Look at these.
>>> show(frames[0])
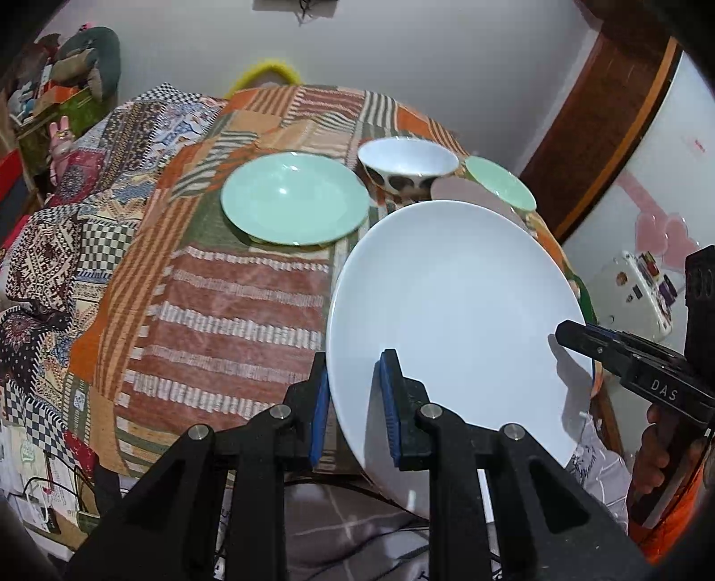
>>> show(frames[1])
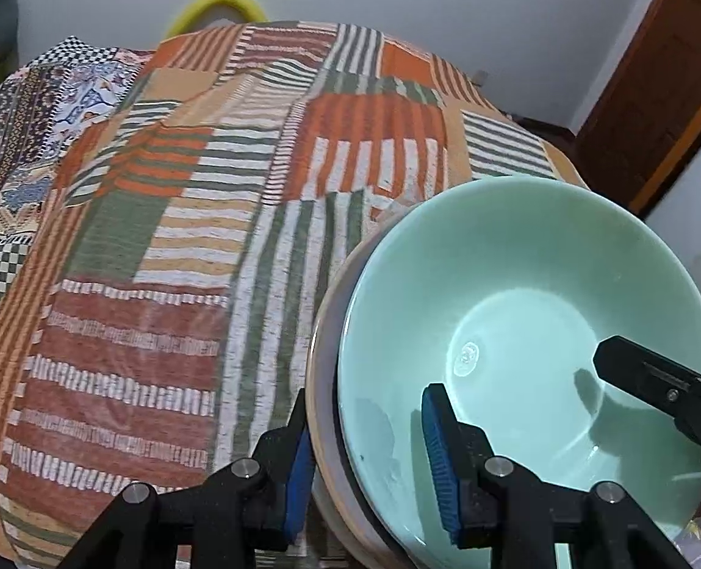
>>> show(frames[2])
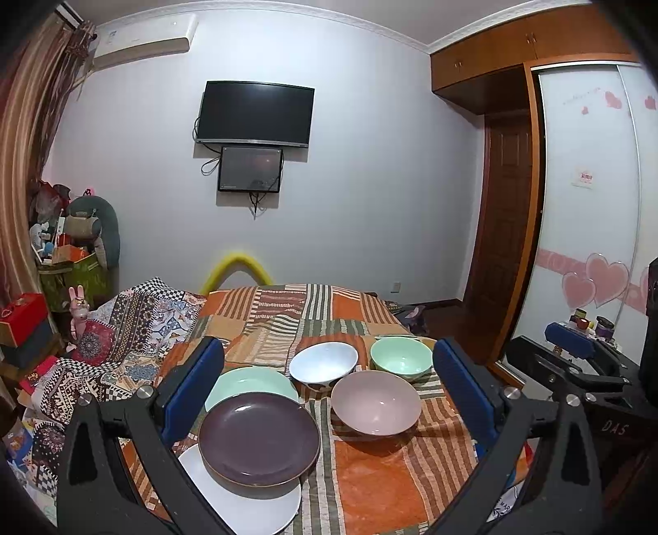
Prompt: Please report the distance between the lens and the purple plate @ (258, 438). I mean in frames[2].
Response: 32.0 cm

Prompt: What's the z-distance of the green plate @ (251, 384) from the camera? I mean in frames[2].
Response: 46.7 cm

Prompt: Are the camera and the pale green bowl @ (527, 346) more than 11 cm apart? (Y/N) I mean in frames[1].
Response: Y

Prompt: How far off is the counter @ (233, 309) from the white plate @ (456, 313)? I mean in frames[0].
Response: 18.7 cm

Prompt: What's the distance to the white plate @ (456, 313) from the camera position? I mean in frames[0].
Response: 15.3 cm

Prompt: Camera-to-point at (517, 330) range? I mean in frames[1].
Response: 14.4 cm

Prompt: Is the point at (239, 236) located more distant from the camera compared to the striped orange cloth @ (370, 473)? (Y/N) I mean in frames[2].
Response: Y

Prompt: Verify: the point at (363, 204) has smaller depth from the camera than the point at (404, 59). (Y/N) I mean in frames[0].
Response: Y

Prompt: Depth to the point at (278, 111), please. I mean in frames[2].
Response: 136.9 cm

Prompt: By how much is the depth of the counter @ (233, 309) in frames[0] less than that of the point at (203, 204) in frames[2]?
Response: 121.6 cm

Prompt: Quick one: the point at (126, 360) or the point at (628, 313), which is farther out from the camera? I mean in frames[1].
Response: the point at (126, 360)

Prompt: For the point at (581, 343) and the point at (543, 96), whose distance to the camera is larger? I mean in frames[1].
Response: the point at (543, 96)

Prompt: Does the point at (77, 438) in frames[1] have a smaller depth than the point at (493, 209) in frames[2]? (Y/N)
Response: Y

